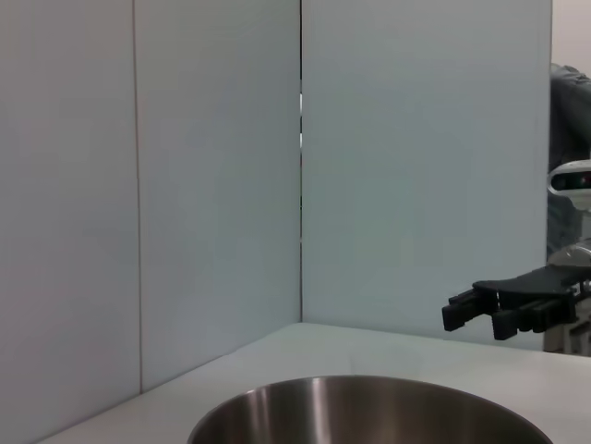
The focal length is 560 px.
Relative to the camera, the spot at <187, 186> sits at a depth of 72.4 centimeters.
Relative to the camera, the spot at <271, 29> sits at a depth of 89.3 centimeters.
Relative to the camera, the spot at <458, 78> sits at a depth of 85.0 centimeters.
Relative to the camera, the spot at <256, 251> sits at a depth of 87.1 centimeters.
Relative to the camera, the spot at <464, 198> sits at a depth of 85.7 centimeters.
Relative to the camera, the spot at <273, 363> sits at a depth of 76.1 centimeters.
